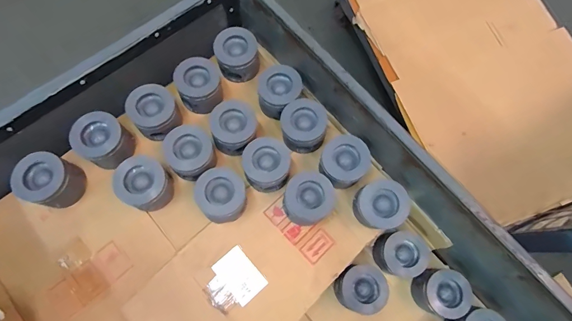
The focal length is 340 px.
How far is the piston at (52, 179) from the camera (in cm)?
62.1
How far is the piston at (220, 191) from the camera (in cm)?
63.0
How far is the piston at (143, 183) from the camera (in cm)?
63.1
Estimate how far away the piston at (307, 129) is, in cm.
67.3
